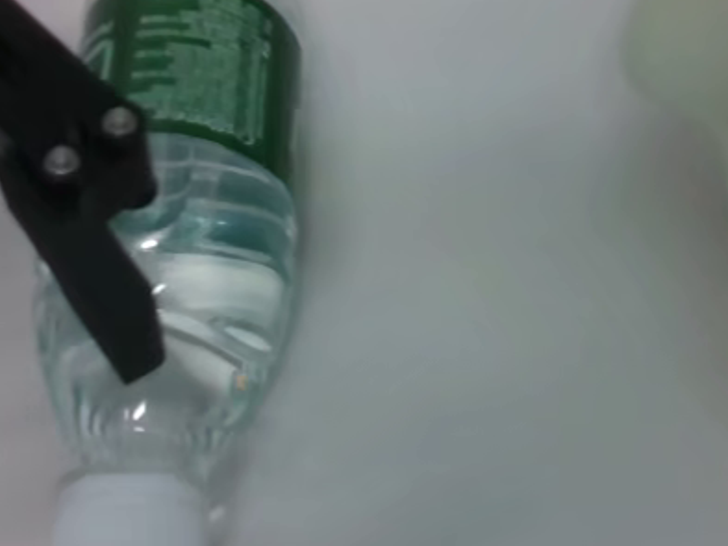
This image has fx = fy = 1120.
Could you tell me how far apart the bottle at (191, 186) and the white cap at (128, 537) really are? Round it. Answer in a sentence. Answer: Between the bottle at (191, 186) and the white cap at (128, 537), the distance is 3 inches.
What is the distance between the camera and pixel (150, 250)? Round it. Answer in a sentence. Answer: The image puts pixel (150, 250) at a depth of 10 inches.
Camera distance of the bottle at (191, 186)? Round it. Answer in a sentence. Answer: Seen from the camera, the bottle at (191, 186) lies at a depth of 10 inches.
